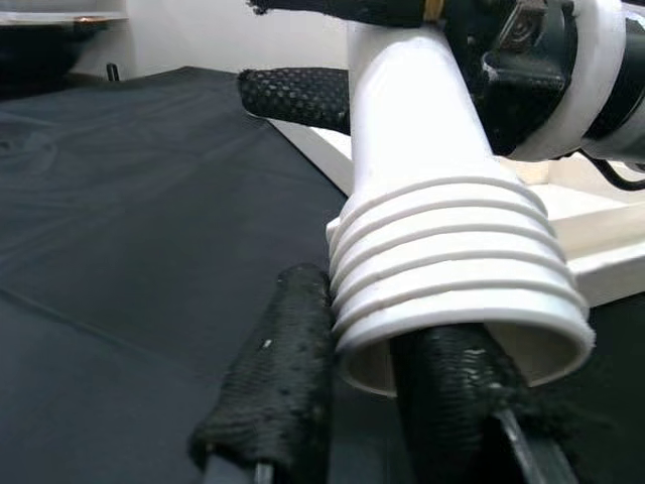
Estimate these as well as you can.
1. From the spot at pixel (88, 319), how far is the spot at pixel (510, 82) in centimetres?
23.1 cm
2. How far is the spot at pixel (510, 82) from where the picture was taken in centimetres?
12.7 cm
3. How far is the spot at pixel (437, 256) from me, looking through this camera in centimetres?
6.3 cm
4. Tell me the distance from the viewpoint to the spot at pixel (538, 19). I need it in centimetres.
13.1 cm
